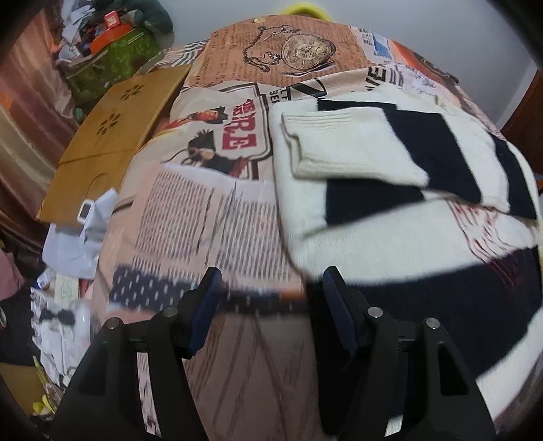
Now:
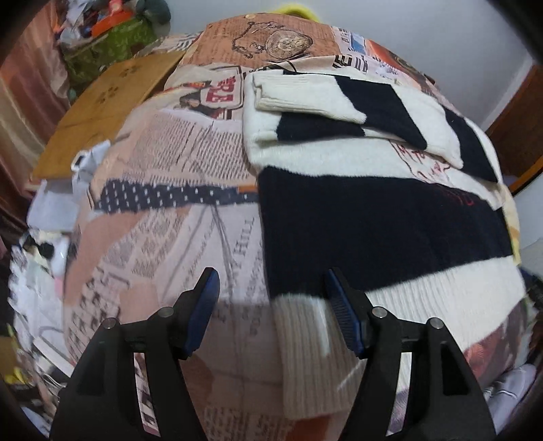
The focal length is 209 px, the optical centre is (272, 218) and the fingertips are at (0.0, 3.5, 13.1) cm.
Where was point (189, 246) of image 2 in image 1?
[232, 370]
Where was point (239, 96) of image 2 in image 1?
[264, 137]
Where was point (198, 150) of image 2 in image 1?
[221, 233]
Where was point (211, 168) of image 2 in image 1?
[243, 261]
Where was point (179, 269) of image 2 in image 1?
[224, 403]
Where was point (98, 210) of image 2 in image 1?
[114, 302]
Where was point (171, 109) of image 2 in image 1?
[180, 164]
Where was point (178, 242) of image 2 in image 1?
[218, 365]
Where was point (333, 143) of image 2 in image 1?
[389, 219]
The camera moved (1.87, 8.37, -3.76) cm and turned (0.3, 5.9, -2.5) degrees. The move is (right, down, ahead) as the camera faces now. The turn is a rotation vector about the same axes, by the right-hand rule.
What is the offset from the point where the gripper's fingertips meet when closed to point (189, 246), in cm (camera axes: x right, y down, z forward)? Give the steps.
In image 1: (232, 370)
Lens distortion: too large to triangulate
Depth by eye ~ 15.2 cm
Right of the camera ~ -6.4 cm
Down from the camera ~ 2.1 cm
Offset = (right, down, depth) - fingertips = (-6.4, 2.1, 15.2) - (0.0, 3.5, 13.1) = (-6.4, -1.4, 2.1) cm
Is that point where the fingertips would close? no
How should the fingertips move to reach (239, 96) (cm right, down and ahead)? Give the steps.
In image 1: (264, 137)
Lens distortion: too large to triangulate
Depth by eye ~ 26.1 cm
Right of the camera ~ -4.7 cm
Down from the camera ~ -17.7 cm
Offset = (right, down, depth) - fingertips = (-4.7, -17.7, 26.1) - (0.0, 3.5, 13.1) = (-4.7, -21.2, 13.0) cm
Is that point where the fingertips would close? no
